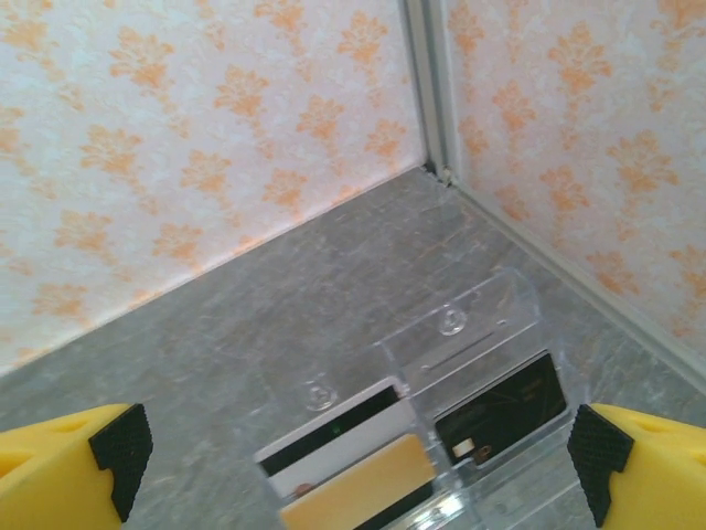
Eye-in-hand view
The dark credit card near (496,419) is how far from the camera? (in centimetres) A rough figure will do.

26

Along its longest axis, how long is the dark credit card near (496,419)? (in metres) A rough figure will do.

0.08

